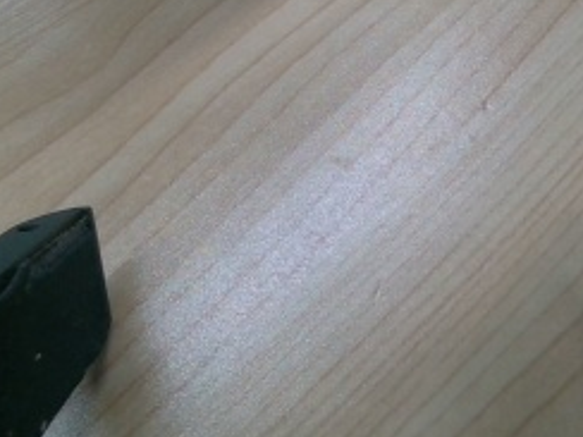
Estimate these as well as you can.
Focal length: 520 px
pixel (113,361)–pixel (65,70) distance (millimeters) = 70
lens-to-pixel (502,96) distance (millimeters) = 117
camera depth of pixel (538,290) (millimeters) = 98
